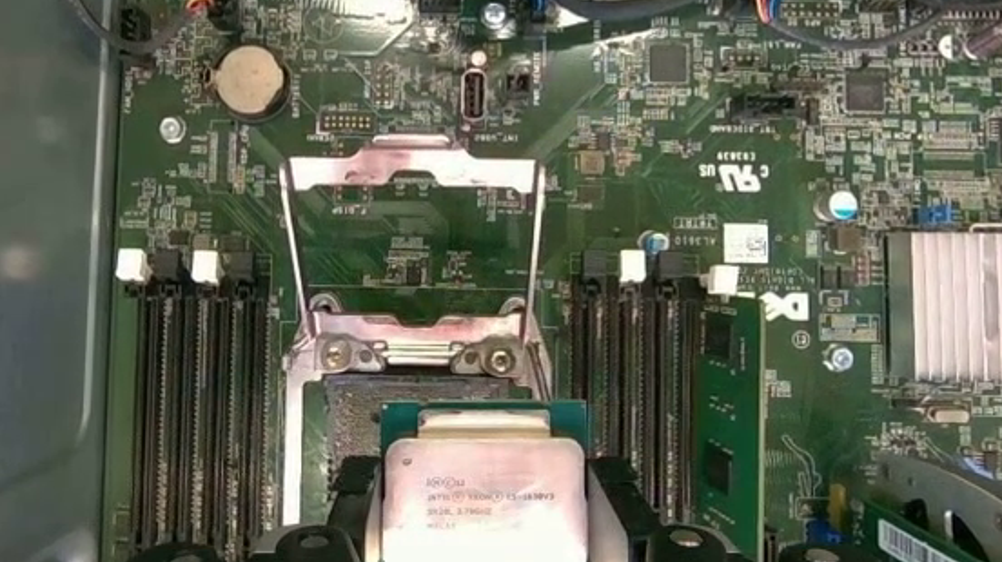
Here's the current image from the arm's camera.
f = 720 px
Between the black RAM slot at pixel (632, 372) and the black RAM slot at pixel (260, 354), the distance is 106 mm.
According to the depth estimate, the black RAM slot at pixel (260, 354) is 206 mm from the camera.
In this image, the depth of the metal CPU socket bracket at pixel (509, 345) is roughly 203 mm.
